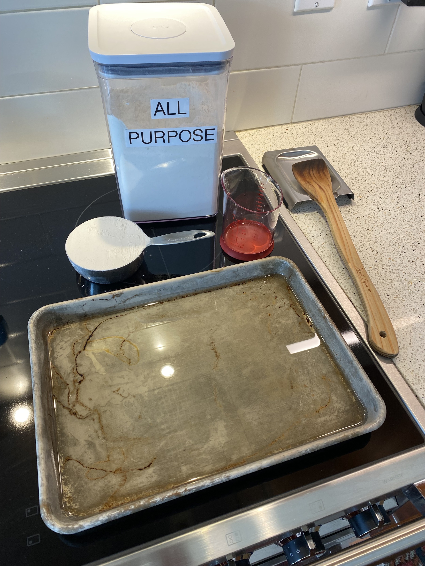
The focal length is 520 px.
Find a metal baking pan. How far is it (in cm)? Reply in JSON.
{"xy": [187, 390], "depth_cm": 53.0}
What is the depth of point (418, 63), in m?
0.88
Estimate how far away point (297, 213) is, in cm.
72.7
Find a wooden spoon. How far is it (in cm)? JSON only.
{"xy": [348, 254], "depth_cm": 64.7}
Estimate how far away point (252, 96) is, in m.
0.83
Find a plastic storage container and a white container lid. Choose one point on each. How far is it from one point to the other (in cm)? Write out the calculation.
Plastic storage container: at (163, 104), depth ≈ 55.6 cm
White container lid: at (157, 33), depth ≈ 55.2 cm
Gap in the image plane ≈ 7.4 cm
Depth gap = 55.6 - 55.2 = 0.4 cm
Distance = √(gap in the image plane² + depth gap²) = √(7.4² + 0.4²) = 7.4 cm
